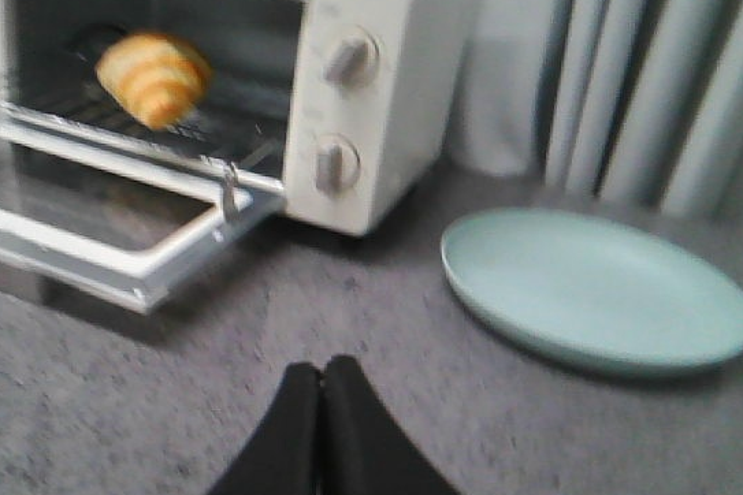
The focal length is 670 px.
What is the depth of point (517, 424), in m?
0.349
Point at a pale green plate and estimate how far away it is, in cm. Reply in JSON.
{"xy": [598, 296], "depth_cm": 47.7}
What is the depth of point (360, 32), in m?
0.425
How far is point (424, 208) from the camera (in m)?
0.595
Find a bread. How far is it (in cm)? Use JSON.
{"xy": [158, 77], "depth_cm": 49.3}
